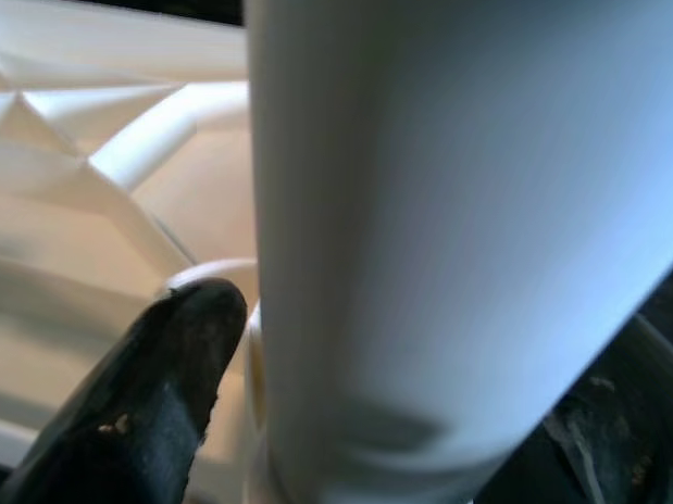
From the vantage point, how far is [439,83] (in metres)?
0.042

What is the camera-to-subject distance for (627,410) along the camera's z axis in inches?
2.56

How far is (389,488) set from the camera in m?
0.064

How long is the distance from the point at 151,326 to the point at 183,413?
1.4 cm

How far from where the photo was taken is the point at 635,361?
6.7cm

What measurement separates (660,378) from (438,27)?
0.061m

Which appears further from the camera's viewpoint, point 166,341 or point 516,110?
point 166,341

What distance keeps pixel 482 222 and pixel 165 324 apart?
5.1 centimetres

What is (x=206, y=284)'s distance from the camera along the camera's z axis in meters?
0.084

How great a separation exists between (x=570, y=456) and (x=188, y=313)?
0.064 metres

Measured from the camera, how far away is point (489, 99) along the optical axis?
0.042m

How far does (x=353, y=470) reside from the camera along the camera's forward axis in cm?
6.4

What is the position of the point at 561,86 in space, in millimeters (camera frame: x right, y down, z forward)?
(21, -16, 41)

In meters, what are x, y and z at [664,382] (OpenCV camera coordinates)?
(0.049, 0.019, 0.065)

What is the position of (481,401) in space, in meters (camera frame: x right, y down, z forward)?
(0.018, 0.019, 0.056)

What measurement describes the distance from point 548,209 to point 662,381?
0.039m

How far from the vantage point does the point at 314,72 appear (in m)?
0.047

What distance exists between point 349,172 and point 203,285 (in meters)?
0.046

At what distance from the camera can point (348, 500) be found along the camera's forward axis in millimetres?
67

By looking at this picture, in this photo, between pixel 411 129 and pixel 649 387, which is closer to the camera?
pixel 411 129
